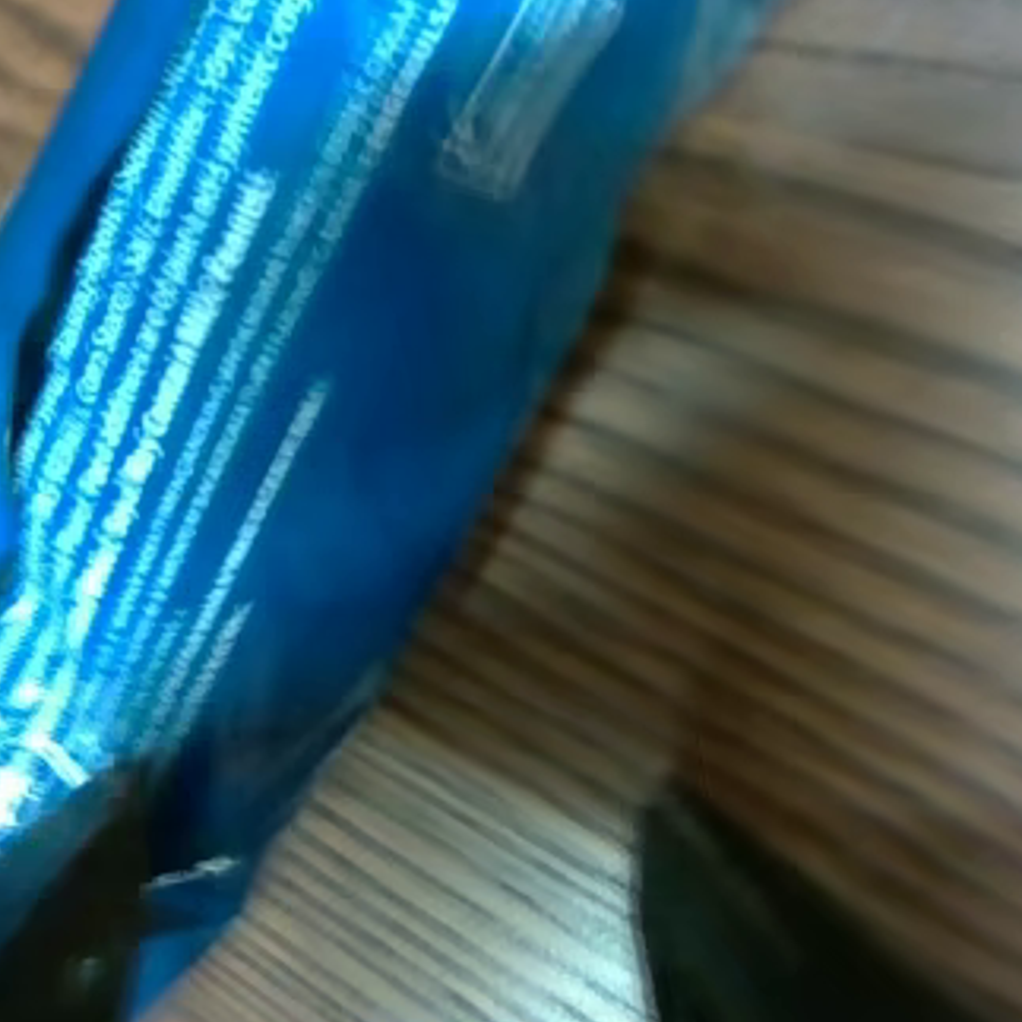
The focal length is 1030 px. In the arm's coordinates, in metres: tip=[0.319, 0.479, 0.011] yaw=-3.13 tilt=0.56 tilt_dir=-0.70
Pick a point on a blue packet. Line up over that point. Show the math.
Blue packet: pixel (261, 324)
Spot straight below the gripper: (457, 758)
Offset right in the image ≈ -0.001 m
Offset up in the image ≈ 0.046 m
Image right, in the arm's axes = (cos(yaw), sin(yaw)) = (cos(-3.13), sin(-3.13)) = (-1.000, -0.012)
Image up, in the arm's axes = (-sin(yaw), cos(yaw)) = (0.012, -1.000)
Move = offset right · image right + offset up · image up = -0.001 · (-1.000, -0.012) + 0.046 · (0.012, -1.000) = (0.002, -0.046) m
Target = tip + move = (0.319, 0.479) + (0.002, -0.046) = (0.321, 0.433) m
Distance to move = √(0.002² + (-0.046)²) = 0.046 m
Lined up before the move (within 0.02 m)? 0.046 ≥ 0.02, so no
